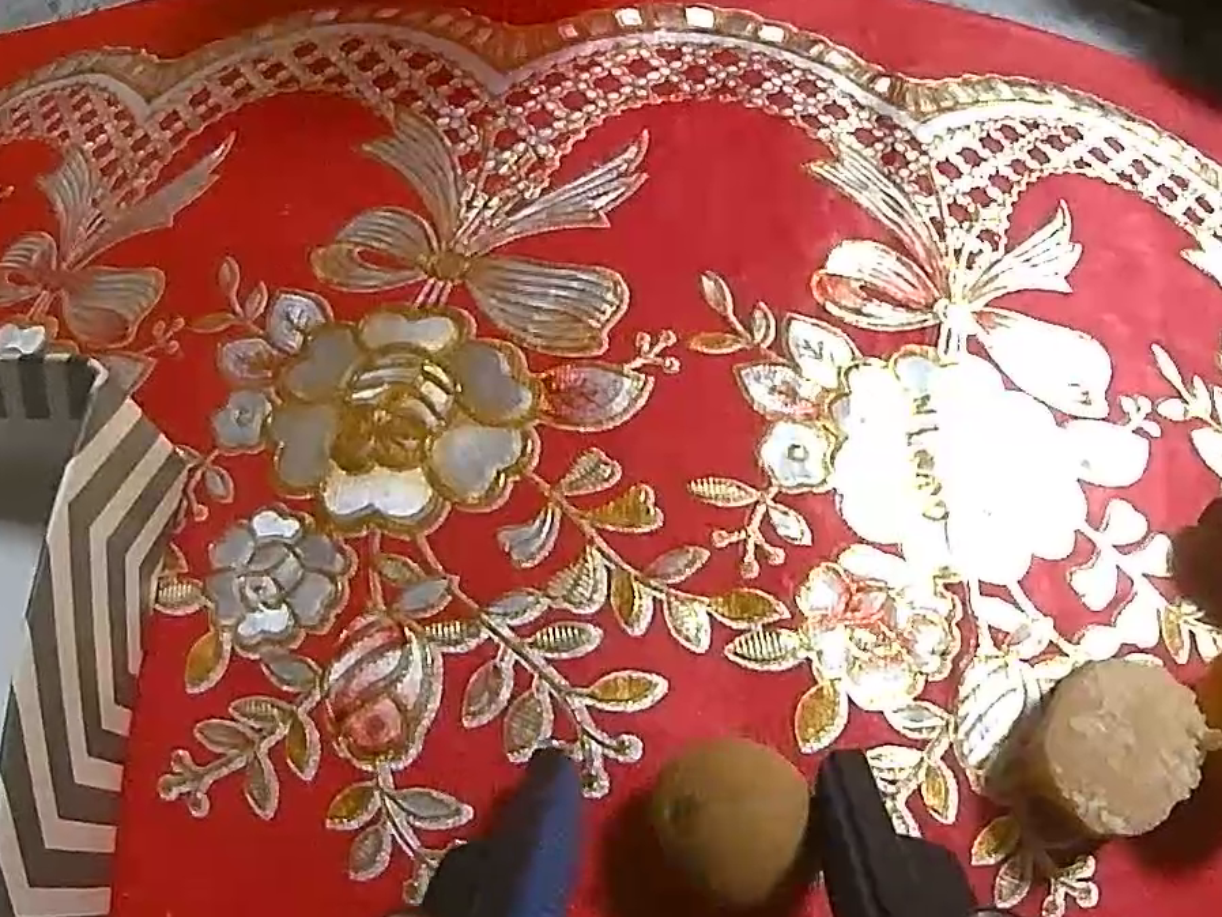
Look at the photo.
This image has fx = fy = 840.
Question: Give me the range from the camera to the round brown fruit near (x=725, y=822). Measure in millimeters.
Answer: 110

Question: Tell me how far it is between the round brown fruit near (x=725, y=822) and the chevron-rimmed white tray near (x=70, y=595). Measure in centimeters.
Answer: 10

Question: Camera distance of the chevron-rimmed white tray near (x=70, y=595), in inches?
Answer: 4

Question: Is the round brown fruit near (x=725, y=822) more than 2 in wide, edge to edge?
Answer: No

